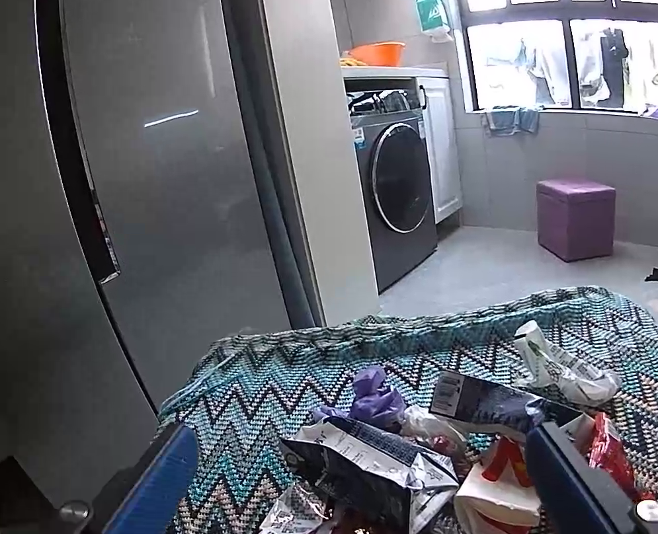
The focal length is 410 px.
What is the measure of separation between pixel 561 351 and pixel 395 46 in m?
1.73

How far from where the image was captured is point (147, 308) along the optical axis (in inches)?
35.79

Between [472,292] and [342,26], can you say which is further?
[342,26]

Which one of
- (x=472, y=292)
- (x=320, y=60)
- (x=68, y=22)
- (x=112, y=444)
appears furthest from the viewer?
(x=472, y=292)

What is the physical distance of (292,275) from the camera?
1.24 m

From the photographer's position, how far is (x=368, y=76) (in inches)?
60.22

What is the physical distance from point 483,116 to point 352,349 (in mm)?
2038

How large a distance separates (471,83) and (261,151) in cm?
162.0

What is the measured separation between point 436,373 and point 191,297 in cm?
75.2

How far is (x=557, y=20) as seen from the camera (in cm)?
167.4

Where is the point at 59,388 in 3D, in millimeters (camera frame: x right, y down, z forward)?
(-614, 252, 740)

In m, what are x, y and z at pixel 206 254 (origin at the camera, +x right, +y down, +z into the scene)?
(-0.318, -0.036, 1.024)

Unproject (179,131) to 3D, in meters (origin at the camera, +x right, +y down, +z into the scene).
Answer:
(-0.371, -0.339, 0.921)

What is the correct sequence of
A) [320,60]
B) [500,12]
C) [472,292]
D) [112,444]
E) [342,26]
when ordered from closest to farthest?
[112,444]
[320,60]
[472,292]
[500,12]
[342,26]

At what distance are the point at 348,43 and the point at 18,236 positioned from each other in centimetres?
230.7

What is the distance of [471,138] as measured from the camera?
216.2 centimetres

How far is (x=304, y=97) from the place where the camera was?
1.16 meters

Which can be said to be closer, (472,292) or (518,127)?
(472,292)

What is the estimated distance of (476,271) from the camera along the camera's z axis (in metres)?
1.76

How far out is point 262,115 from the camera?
1.10 meters

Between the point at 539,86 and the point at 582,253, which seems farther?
the point at 539,86

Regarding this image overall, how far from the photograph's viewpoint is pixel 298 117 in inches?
45.14

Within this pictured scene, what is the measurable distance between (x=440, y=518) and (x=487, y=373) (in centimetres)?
19.7
